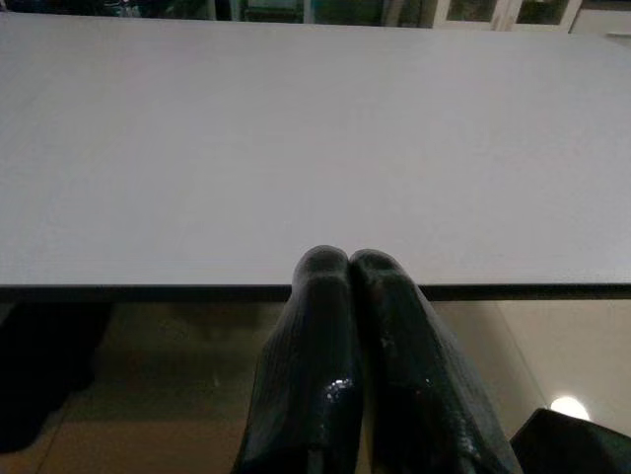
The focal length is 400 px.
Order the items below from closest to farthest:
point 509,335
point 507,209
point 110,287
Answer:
1. point 110,287
2. point 507,209
3. point 509,335

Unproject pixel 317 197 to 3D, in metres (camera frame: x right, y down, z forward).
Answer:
(0.002, -0.026, 0.300)

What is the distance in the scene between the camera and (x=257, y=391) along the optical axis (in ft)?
0.209

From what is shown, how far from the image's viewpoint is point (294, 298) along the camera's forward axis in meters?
0.076

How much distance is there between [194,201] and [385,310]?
0.243m

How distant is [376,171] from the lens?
33.4 cm

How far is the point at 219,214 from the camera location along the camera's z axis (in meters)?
0.278

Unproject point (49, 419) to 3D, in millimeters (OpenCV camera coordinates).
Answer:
(-545, 382, 821)

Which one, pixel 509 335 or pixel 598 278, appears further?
pixel 509 335

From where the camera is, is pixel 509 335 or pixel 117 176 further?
pixel 509 335

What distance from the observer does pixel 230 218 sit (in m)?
0.276

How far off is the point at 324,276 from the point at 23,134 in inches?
15.62

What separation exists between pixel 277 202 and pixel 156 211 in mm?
85

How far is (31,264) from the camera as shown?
23.7 cm

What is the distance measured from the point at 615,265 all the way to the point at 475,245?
0.089 m

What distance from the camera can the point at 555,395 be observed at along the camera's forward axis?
2.902 ft

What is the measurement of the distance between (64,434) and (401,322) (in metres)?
0.973

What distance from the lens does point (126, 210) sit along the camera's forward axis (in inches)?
10.93

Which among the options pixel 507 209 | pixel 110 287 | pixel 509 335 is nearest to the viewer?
pixel 110 287

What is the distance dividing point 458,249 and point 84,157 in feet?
0.994

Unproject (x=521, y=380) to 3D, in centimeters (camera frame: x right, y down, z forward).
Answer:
(47.1, 33.8, 91.3)

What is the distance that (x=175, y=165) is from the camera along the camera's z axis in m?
0.325

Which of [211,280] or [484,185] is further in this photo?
[484,185]
